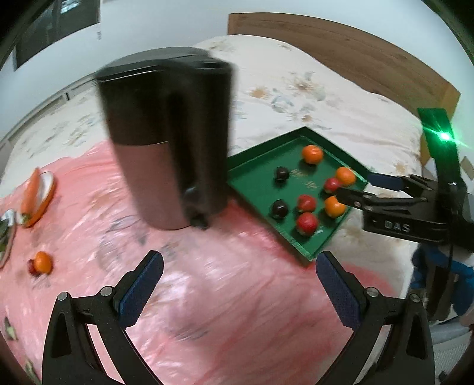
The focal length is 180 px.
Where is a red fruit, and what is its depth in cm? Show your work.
Location: (307, 224)
Edge pixels: (300, 233), (313, 214)
Apparent size = √((313 - 300)² + (233 - 214)²) = 23 px
Physical size ≈ 3.3 cm
Distance from the camera = focal length × physical size / apparent size = 180 × 3.3 / 23 = 25.8 cm
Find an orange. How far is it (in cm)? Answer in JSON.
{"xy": [311, 152], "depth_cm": 35.5}
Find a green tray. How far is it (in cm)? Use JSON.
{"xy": [252, 167], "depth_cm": 35.2}
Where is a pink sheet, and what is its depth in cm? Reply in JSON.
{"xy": [234, 311], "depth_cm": 18.2}
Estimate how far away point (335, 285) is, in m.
0.077
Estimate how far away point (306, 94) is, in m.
0.577
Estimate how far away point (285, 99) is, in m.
0.564
